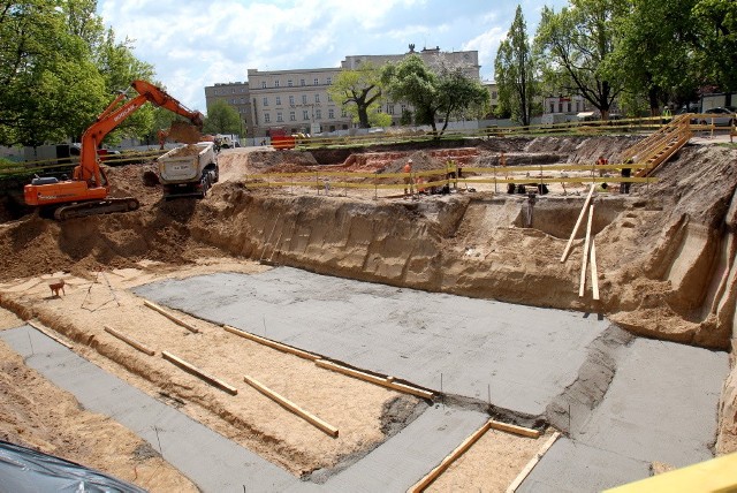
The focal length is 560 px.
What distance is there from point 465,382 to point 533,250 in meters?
6.04

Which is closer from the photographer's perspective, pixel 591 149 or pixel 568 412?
pixel 568 412

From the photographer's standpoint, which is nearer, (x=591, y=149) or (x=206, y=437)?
(x=206, y=437)

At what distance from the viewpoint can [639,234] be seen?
13633 millimetres

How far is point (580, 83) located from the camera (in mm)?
41781

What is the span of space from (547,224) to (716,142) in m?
7.05

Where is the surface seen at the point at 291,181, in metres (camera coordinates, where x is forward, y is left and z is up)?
(24.48, 3.38, 2.87)

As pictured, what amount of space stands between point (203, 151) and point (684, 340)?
62.8 feet

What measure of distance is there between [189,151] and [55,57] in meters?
11.1

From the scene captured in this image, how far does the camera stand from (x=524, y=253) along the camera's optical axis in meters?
14.6

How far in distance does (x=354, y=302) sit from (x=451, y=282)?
2760mm

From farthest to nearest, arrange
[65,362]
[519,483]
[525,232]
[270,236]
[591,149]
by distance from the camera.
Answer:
[591,149] → [270,236] → [525,232] → [65,362] → [519,483]

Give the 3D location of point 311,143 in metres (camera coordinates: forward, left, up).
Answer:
(37.81, 3.88, 7.02)

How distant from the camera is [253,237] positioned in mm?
21000

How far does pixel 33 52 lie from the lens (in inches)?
1065

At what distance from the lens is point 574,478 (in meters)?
7.08

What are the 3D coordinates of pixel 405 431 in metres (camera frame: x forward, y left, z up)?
(8.52, -0.57, -2.83)

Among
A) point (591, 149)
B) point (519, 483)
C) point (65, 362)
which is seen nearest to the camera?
point (519, 483)

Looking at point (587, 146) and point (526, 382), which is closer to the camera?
point (526, 382)

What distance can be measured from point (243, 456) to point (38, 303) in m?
10.6

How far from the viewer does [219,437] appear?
28.3 ft

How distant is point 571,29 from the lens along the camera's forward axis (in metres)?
39.6

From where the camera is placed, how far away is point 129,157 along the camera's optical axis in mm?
32031
